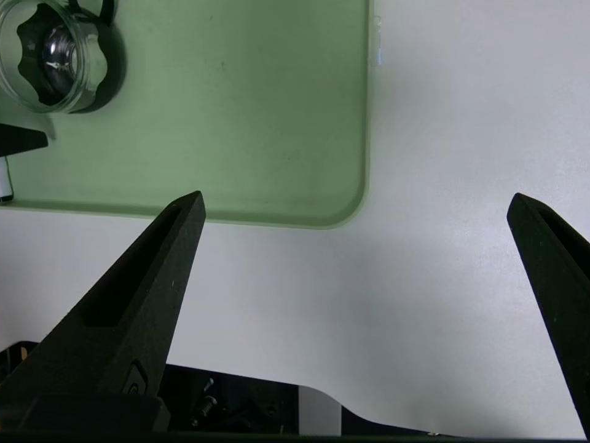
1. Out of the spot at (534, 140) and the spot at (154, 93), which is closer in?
The spot at (534, 140), by the look of it.
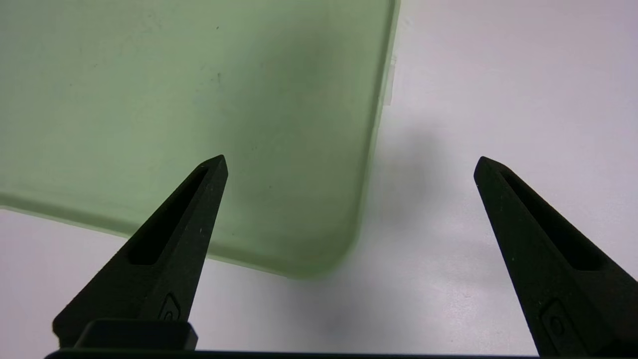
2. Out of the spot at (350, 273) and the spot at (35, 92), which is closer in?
The spot at (350, 273), by the look of it.
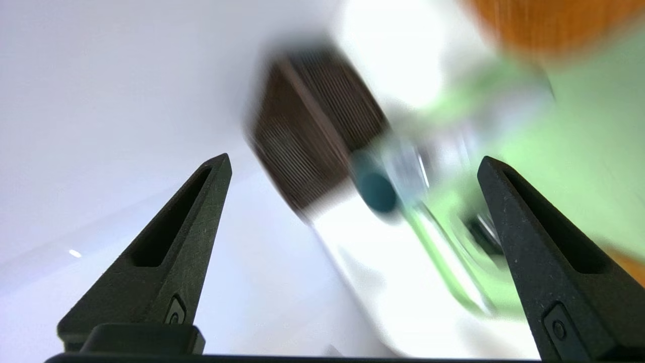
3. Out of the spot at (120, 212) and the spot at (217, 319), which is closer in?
The spot at (120, 212), by the look of it.
